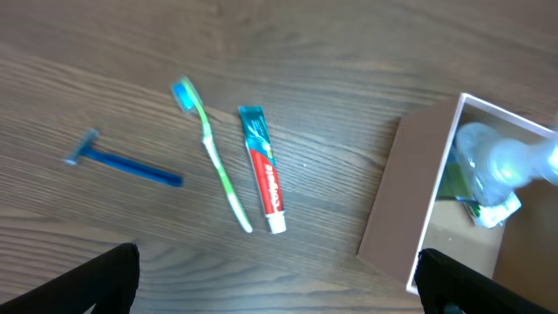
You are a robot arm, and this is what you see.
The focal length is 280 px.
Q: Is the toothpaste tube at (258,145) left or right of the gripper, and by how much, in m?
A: 0.023 metres left
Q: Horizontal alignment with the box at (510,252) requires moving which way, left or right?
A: Right
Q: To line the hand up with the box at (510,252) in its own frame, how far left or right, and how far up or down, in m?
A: 0.286 metres right, 0.186 metres down
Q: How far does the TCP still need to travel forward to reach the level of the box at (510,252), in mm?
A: 190 millimetres
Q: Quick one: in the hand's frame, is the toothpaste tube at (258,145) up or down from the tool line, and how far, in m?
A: 0.054 metres down
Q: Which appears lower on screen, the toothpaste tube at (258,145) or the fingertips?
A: The fingertips
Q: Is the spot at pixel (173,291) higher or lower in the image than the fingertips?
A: Lower
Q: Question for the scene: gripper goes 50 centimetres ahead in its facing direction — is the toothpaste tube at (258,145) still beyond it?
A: No
